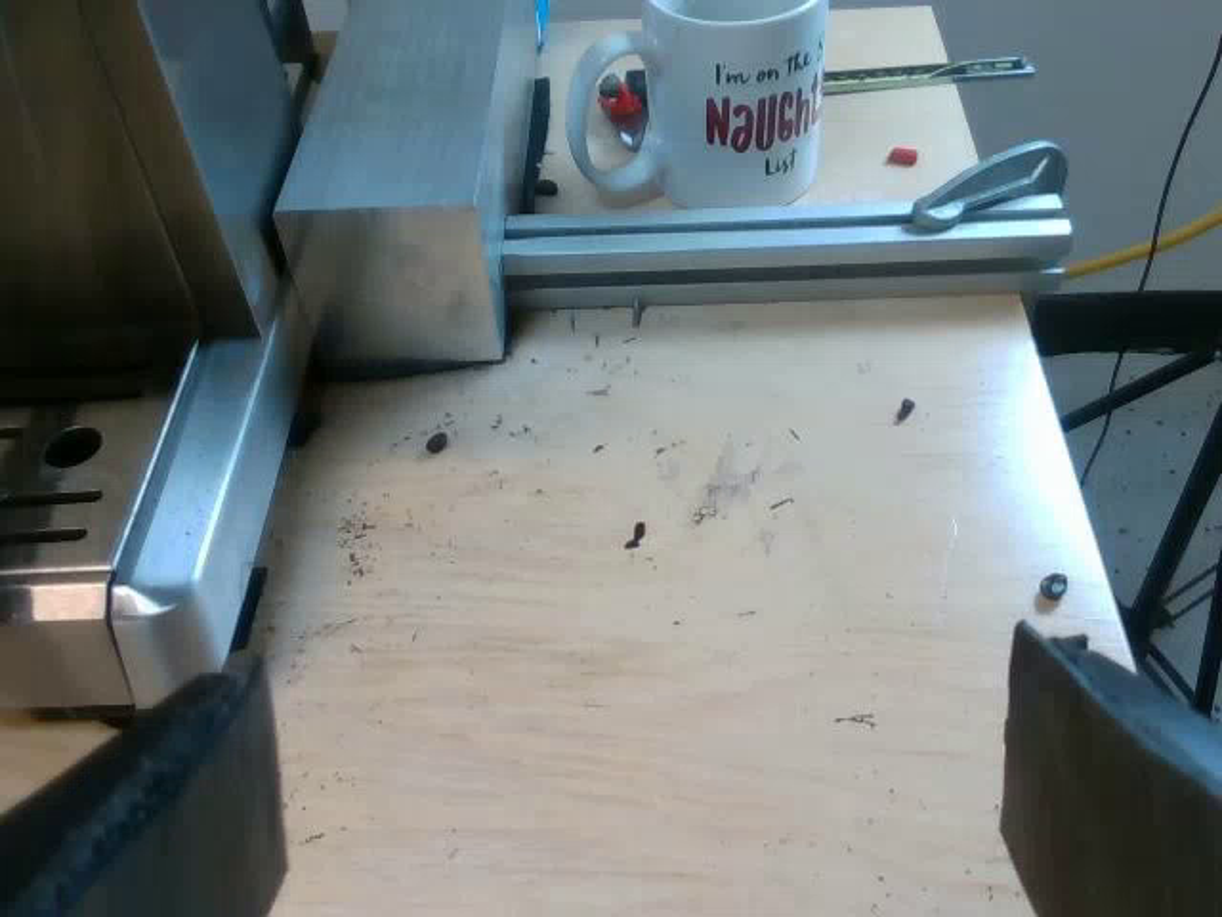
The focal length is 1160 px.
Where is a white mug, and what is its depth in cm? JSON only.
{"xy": [720, 96], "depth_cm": 51.7}
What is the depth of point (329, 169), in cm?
46.2
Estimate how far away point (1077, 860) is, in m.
0.095
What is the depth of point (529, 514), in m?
0.439
